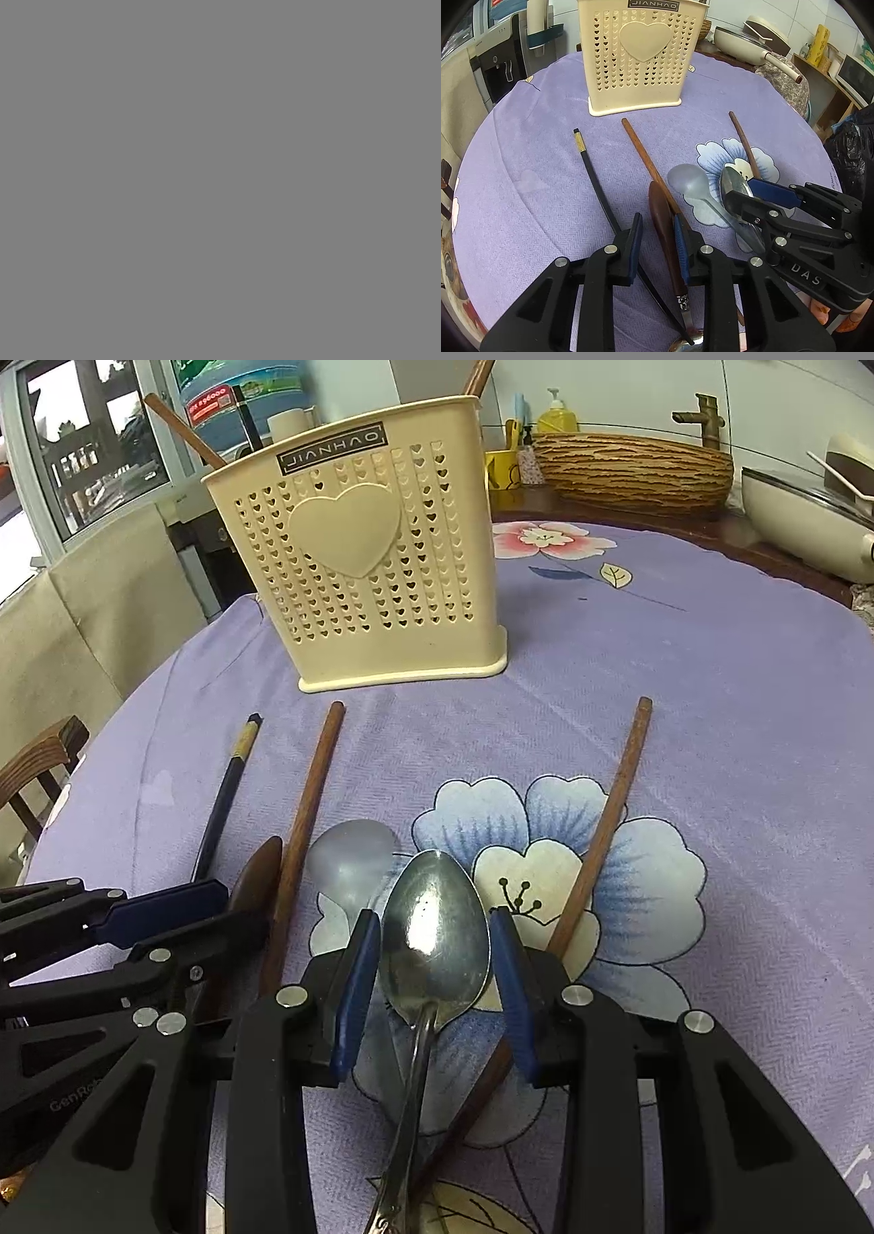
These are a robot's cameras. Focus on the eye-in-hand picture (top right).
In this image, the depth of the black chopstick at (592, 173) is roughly 5.7 inches.
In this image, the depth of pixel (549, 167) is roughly 5.7 inches.
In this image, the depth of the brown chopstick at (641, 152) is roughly 6.5 inches.
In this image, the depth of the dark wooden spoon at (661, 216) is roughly 4.8 inches.
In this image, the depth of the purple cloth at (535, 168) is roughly 5.6 inches.
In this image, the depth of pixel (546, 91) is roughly 8.9 inches.
